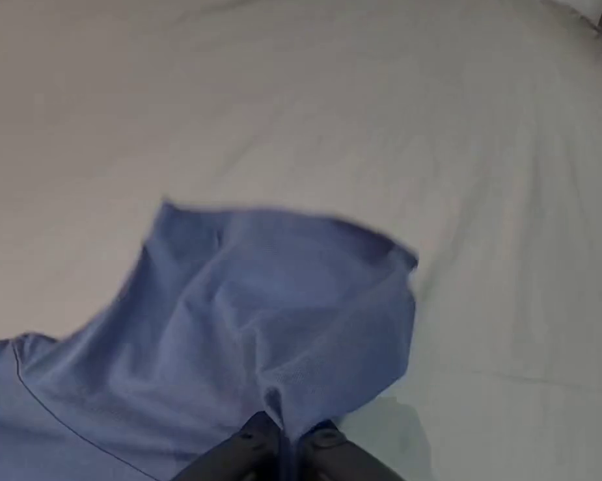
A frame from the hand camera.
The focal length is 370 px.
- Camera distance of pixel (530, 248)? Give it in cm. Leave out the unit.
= 25.4
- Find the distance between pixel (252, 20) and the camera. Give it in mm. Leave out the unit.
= 425
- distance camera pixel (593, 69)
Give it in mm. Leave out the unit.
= 498
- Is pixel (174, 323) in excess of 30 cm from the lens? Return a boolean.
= false
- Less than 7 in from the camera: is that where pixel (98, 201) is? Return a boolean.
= false
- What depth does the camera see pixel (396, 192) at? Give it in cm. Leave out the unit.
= 27.3
